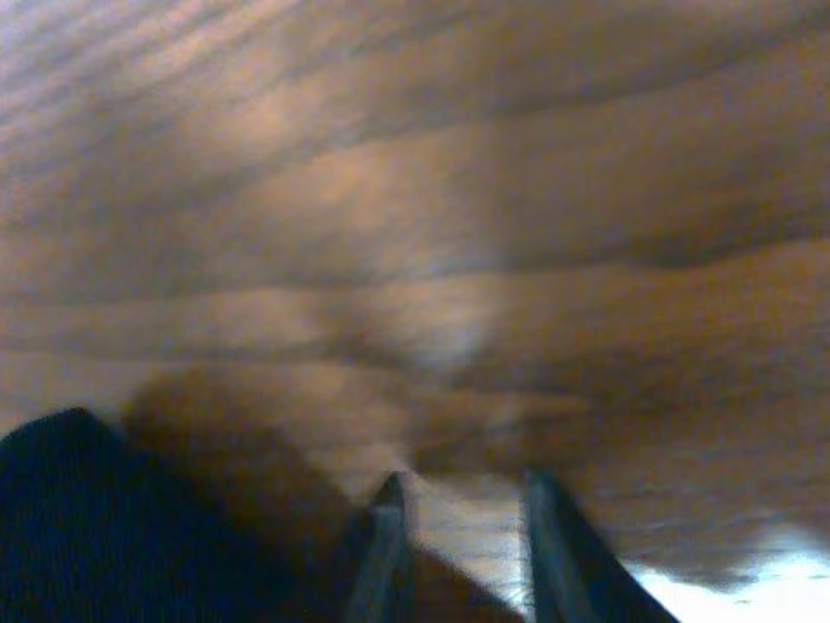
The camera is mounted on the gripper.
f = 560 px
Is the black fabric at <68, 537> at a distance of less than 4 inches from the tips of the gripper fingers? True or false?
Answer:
true
